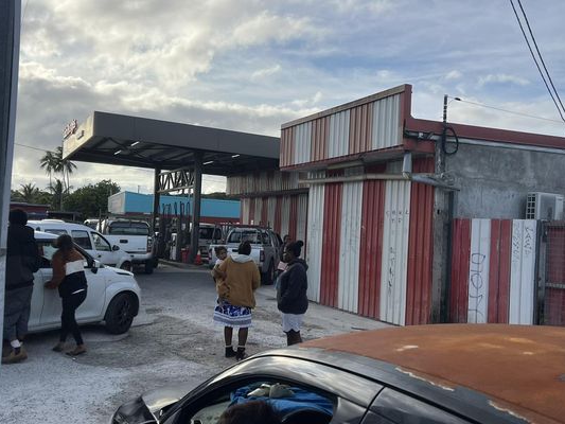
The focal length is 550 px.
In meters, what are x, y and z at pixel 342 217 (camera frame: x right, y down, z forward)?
(1.45, 0.14, 13.20)

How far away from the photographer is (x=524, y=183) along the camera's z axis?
11356 mm

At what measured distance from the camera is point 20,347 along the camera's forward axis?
6.98 meters

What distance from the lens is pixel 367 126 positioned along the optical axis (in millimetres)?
11664

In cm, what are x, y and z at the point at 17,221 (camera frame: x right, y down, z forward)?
(-332, 11, 686)

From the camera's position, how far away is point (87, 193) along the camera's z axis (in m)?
65.5

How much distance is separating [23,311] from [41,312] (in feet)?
2.47

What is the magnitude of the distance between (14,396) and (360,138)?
27.5 feet

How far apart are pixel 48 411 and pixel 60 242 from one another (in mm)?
2652

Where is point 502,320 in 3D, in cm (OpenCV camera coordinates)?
(373, 184, 935)

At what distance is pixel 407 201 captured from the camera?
1113 cm

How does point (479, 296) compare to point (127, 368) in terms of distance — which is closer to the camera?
point (127, 368)

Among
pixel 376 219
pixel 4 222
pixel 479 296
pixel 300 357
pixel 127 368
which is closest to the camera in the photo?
pixel 300 357

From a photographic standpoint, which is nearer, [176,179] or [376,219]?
[376,219]

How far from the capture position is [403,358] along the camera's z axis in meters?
1.76

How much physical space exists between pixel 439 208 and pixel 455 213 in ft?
1.41

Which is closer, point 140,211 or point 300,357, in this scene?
point 300,357

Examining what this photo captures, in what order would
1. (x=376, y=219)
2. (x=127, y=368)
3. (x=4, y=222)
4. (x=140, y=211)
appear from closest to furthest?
1. (x=4, y=222)
2. (x=127, y=368)
3. (x=376, y=219)
4. (x=140, y=211)

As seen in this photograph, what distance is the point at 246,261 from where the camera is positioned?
7.62 metres

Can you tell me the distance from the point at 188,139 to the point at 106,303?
1219 centimetres

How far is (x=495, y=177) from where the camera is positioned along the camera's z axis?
1114 cm

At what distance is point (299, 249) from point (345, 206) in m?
6.00

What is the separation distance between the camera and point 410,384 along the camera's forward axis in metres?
1.54
